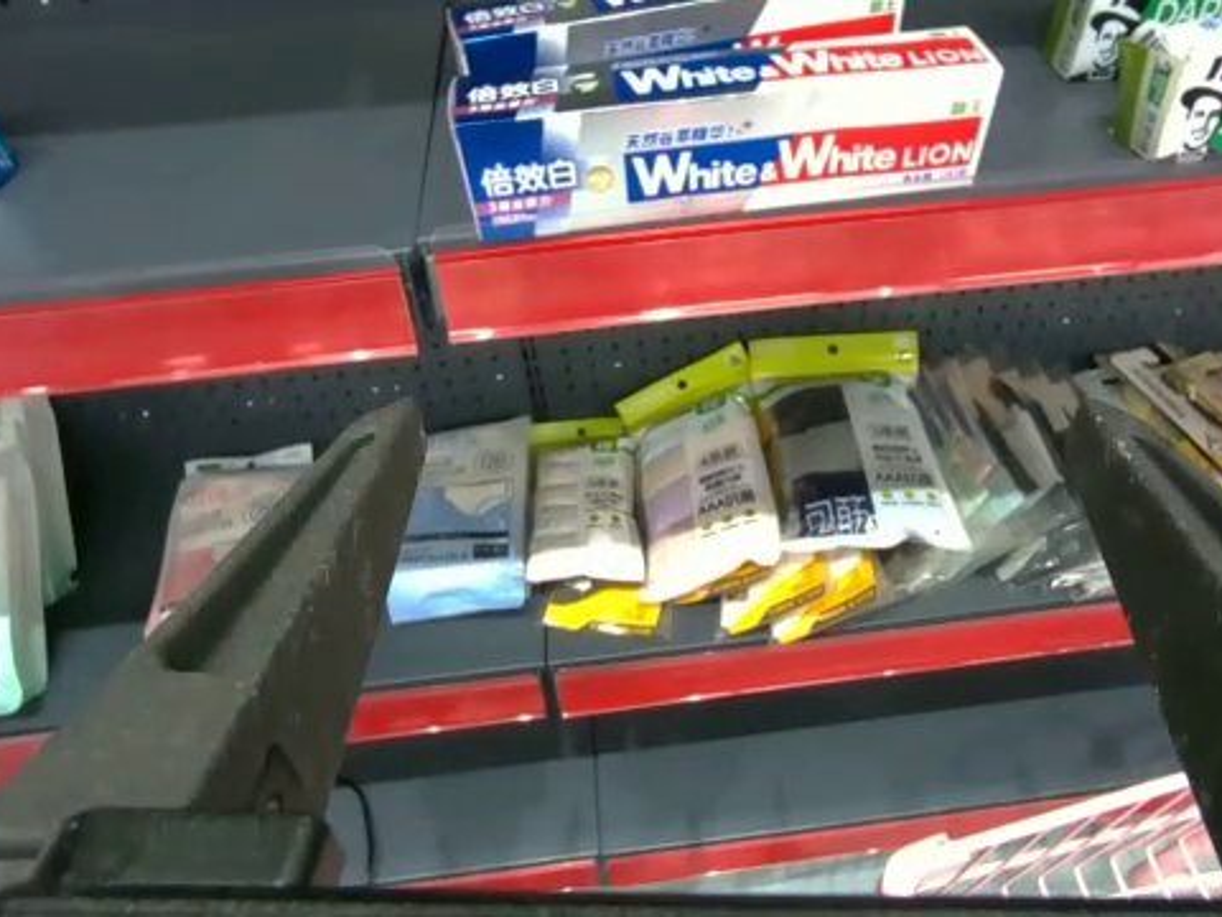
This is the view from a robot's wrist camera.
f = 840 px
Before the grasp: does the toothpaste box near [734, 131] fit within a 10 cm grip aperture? Yes
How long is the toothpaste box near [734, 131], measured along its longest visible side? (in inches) Roughly 8.8 in
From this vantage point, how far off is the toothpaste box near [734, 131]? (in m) Roughly 0.343 m
